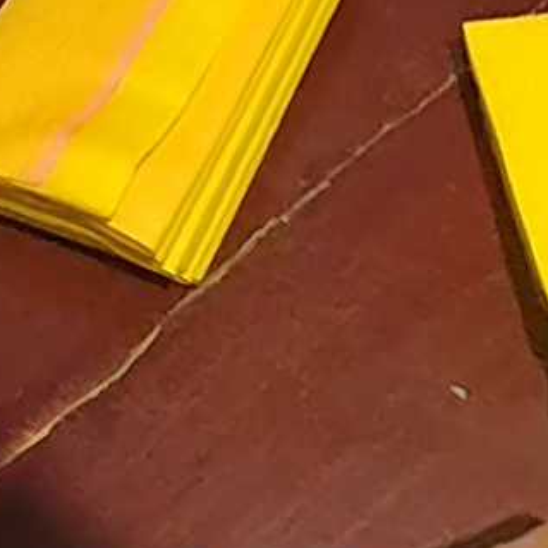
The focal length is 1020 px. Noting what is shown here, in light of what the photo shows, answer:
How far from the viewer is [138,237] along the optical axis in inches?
15.74

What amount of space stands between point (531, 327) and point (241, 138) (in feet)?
0.476

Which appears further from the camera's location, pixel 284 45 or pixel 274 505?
pixel 284 45

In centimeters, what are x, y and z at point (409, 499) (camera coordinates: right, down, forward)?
(5.2, 8.5, 40.0)

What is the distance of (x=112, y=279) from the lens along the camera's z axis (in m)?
0.439

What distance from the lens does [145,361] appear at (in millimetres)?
429

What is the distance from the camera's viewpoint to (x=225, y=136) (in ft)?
1.405

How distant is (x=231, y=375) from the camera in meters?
0.422

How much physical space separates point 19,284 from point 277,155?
0.129 m

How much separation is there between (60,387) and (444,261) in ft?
0.553

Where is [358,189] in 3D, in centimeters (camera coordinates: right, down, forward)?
(3.8, -3.8, 45.5)

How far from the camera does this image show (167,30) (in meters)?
0.423

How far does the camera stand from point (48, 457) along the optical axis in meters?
0.415

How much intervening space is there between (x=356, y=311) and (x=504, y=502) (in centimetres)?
9.5

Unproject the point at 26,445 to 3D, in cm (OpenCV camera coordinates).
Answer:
(-9.9, 6.8, 41.6)

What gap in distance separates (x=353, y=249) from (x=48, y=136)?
13.7cm

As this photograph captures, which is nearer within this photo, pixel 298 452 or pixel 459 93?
pixel 298 452

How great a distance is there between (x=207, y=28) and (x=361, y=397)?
16.6 centimetres

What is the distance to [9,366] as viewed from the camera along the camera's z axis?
16.79 inches

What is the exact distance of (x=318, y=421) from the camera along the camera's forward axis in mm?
415
